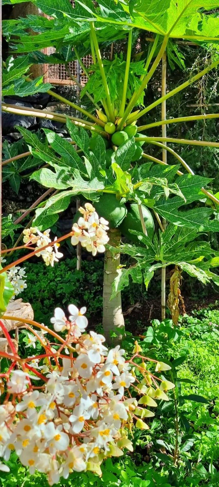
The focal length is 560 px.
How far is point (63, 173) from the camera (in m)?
1.979
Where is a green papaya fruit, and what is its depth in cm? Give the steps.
Position in the image: (108, 210)
Endpoints: (77, 211), (126, 210)
Size in pixels = √((126 − 77)² + (211 − 210)²) = 49 px
Physical size ≈ 18.7 cm
Depth = focal length × physical size ÷ size in pixels = 560 × 18.7 ÷ 49 = 213.7 cm
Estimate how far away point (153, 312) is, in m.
3.359
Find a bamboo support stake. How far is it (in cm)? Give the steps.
Position in the image: (165, 161)
Endpoints: (163, 317), (165, 50)
Size in pixels = √((165 − 163)² + (317 − 50)²) = 267 px
Physical size ≈ 129.6 cm
Depth = focal length × physical size ÷ size in pixels = 560 × 129.6 ÷ 267 = 271.8 cm
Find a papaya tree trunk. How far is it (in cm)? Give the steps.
Position in the image: (115, 303)
Endpoints: (110, 344), (111, 229)
Size in pixels = √((111 − 110)² + (344 − 229)²) = 115 px
Physical size ≈ 49.8 cm
Depth = focal length × physical size ÷ size in pixels = 560 × 49.8 ÷ 115 = 242.5 cm
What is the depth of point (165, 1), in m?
1.871
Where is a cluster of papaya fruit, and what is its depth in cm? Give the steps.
Position in the image: (110, 200)
Endpoints: (105, 115), (128, 239)
Size in pixels = √((128 − 105)² + (239 − 115)²) = 126 px
Physical size ≈ 50.4 cm
Depth = focal length × physical size ÷ size in pixels = 560 × 50.4 ÷ 126 = 224.0 cm
